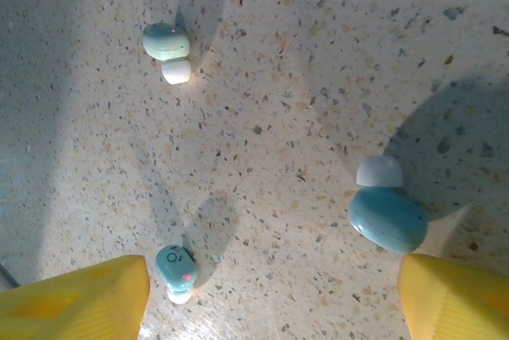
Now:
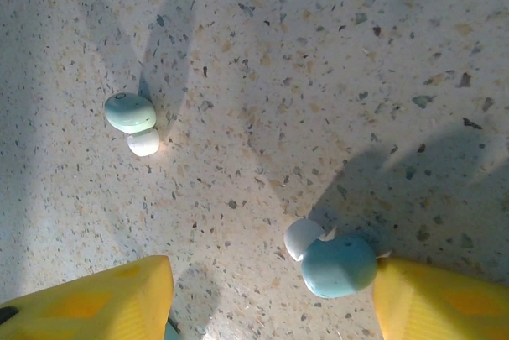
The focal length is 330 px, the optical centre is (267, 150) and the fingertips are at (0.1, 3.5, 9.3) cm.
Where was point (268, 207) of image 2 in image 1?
[293, 130]
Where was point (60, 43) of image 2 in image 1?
out of view
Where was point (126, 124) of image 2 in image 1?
[160, 50]
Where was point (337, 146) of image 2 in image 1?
[365, 64]
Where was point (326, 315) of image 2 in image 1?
[341, 234]
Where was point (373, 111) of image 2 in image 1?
[403, 26]
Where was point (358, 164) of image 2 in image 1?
[384, 81]
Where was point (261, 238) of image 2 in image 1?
[283, 162]
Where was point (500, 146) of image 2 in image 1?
out of view
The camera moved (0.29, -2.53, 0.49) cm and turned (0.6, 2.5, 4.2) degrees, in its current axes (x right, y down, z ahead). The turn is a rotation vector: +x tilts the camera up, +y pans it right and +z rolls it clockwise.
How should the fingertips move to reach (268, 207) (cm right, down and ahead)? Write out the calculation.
Same point in image 1: (293, 130)
Lens distortion: small
With the camera's turn undone = (293, 130) rotated by (-0.6, -2.5, -4.2) degrees = (277, 132)
Parallax in y = 132 - 207 = -75 px
Pixels from centre = 132 - 150 = -18 px
Depth = (focal length * move down - pixels from centre * move ahead) / parallax = (330 * (-2.53) - (-18) * 0.49) / (-75) = (-834.9 - (-8.82)) / (-75) = -826.08 / (-75) = 11.0 cm
Right of the camera = (x - centre x) * depth / focal length = (268 - 267) * 11.0 / 330 = 0.0 cm
Down from the camera = (y - centre y) * depth / focal length = (207 - 150) * 11.0 / 330 = 1.9 cm
Offset = (right, down, depth) - fingertips = (0.0, 1.9, 11.0) - (0.1, 3.5, 9.3) = (-0.1, -1.6, 1.7) cm
Would the fingertips close on that exact spot? no
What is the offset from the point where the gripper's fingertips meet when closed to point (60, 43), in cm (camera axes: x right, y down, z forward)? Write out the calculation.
Same point in image 1: out of view, so can't triangulate
Depth by eye ≈ 16.5 cm
Right of the camera ≈ -10.5 cm
Down from the camera ≈ -5.4 cm
Offset = (right, down, depth) - fingertips = (-10.5, -5.4, 16.5) - (0.1, 3.5, 9.3) = (-10.6, -8.9, 7.2) cm
Would the fingertips close on that exact spot? no
